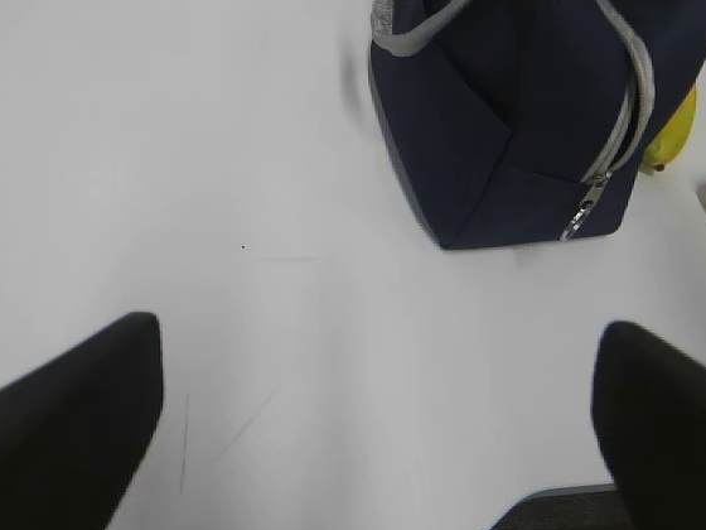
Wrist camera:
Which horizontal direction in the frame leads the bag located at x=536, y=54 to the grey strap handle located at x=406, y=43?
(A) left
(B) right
(A)
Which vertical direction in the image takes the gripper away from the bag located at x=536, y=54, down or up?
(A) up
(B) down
(B)
